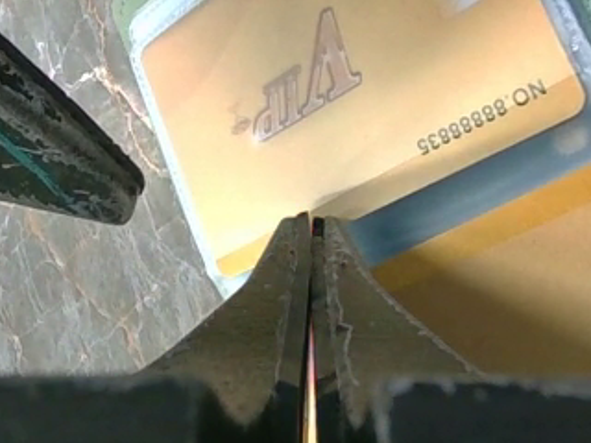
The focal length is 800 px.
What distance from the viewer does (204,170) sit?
16.6cm

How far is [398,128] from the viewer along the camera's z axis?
0.14 m

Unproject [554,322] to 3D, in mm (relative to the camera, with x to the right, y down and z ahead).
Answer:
(40, 15, 123)

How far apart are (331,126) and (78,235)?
99mm

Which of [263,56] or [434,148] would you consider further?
[263,56]

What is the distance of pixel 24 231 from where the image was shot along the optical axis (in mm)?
233

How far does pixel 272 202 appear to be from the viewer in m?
0.16

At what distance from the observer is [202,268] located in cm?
19.0

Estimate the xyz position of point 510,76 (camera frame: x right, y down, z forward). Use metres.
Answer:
(0.034, -0.023, 0.124)

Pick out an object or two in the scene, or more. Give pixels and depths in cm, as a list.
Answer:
- VIP card [372,48]: 13.9 cm

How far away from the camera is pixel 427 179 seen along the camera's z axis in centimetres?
13.5

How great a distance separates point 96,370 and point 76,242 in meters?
0.04

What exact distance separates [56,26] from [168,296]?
7.8cm

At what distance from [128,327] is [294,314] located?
4.77 inches

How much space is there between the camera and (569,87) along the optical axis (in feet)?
0.39

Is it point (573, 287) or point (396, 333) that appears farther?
point (573, 287)

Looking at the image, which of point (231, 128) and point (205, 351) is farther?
point (231, 128)

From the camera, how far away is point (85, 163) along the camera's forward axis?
0.12m
